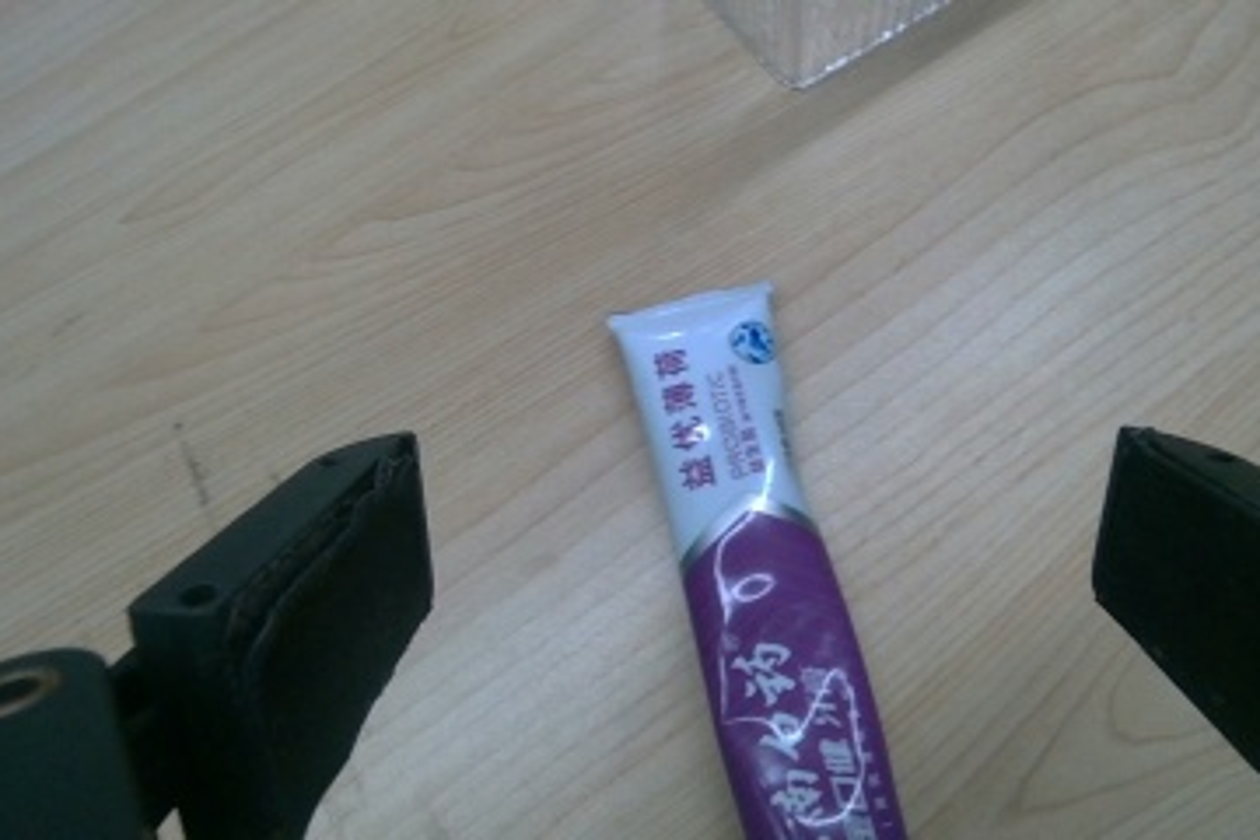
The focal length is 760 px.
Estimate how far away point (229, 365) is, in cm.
22.9
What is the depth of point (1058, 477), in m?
0.191
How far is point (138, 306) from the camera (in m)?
0.240
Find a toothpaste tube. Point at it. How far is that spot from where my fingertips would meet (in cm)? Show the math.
Where the fingertips would meet: pixel (747, 470), depth ≈ 11.4 cm
Toothpaste tube: pixel (799, 726), depth ≈ 16.3 cm
Ahead = object depth − fingertip depth = 16.3 − 11.4 = 4.9 cm
Right of the fingertips ≈ 1.5 cm
Down from the fingertips ≈ 5.8 cm
Total distance = √(ahead² + right² + down²) = √(4.9² + 1.5² + 5.8²) = 7.7 cm
